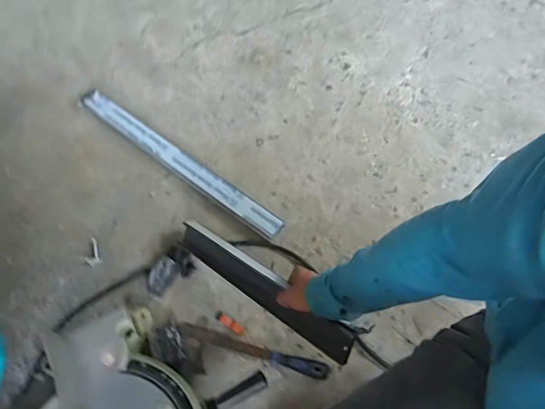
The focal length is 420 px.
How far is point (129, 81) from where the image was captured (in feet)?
3.824

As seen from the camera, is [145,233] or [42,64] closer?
[145,233]

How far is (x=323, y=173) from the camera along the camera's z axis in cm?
98.3

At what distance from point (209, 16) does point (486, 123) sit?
0.845 m

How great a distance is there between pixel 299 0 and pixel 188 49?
0.374 m

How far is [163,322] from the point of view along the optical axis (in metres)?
0.810

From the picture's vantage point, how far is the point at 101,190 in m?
0.995

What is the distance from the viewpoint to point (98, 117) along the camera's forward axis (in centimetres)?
107.1

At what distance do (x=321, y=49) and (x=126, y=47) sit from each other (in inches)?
21.78

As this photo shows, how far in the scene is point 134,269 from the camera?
2.929 ft

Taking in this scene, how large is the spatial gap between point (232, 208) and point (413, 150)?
444 mm

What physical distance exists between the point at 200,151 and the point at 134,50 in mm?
419

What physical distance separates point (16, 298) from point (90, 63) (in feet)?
2.248

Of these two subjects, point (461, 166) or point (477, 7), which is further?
point (477, 7)

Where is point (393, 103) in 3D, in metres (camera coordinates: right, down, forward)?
(0.307, -0.257, 1.070)

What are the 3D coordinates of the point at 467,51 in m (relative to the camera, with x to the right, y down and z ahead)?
(0.525, -0.411, 1.134)

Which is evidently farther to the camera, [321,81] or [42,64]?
[42,64]

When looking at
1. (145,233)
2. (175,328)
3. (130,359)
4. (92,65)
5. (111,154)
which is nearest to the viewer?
(130,359)

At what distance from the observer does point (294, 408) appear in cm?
74.9

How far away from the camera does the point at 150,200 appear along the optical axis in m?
0.966

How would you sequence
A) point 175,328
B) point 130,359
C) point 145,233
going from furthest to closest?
point 145,233
point 175,328
point 130,359

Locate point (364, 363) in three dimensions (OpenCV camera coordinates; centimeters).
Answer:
(16.7, 29.0, 76.8)

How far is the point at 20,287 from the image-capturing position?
0.883 metres
